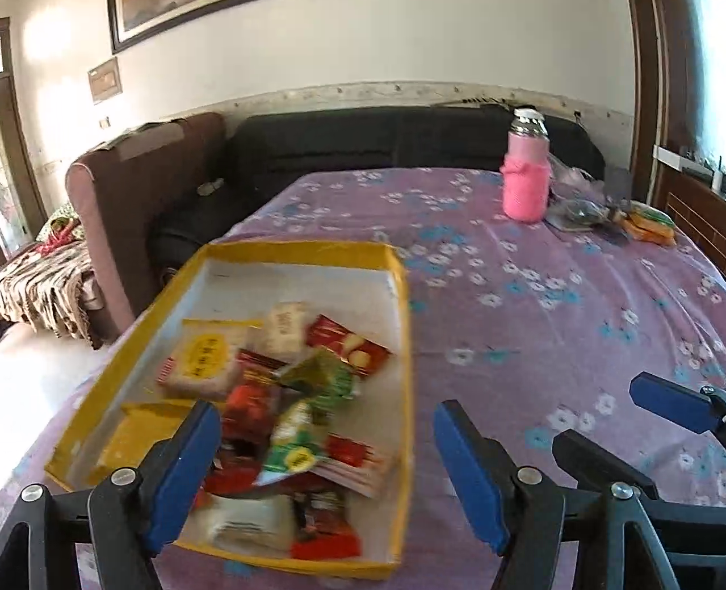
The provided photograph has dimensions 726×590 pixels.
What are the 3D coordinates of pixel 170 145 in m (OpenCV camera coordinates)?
(-0.820, -0.668, 1.259)

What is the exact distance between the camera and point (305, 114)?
151.7cm

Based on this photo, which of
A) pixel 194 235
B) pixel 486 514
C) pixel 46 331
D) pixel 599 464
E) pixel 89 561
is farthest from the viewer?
pixel 46 331

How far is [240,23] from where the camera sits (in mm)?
1374

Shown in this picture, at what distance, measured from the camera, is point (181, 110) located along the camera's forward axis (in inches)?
66.10

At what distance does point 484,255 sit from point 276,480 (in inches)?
14.21

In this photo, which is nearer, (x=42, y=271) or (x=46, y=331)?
(x=42, y=271)

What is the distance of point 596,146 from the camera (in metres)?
1.472

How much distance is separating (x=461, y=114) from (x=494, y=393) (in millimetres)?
1501

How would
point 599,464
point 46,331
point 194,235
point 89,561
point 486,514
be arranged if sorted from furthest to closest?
point 46,331 > point 194,235 > point 89,561 > point 599,464 > point 486,514

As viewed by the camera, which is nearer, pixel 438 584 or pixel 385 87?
pixel 438 584

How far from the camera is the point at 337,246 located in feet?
1.243

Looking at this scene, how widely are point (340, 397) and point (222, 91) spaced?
1.990 meters

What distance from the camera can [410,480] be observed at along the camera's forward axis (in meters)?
0.158

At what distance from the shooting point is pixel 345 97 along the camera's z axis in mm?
1586

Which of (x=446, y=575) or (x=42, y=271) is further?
(x=42, y=271)

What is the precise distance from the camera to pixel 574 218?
0.515m

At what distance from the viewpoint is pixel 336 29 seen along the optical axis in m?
1.382

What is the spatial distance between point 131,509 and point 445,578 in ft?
0.545

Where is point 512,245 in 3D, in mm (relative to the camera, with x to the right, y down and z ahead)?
(205, -68, 446)

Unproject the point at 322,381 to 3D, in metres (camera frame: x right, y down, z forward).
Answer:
(-0.027, 0.059, 0.230)

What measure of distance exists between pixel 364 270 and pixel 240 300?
0.137 metres

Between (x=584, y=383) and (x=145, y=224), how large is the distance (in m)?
1.486
